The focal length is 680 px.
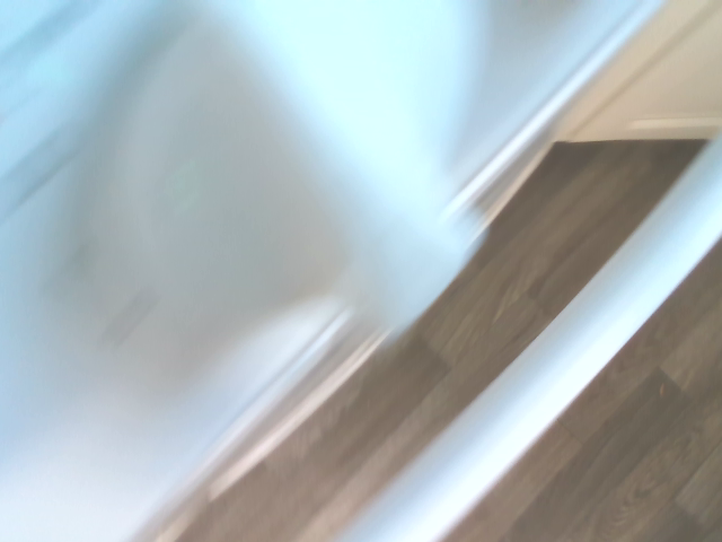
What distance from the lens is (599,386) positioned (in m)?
1.055

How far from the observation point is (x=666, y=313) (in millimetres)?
1070
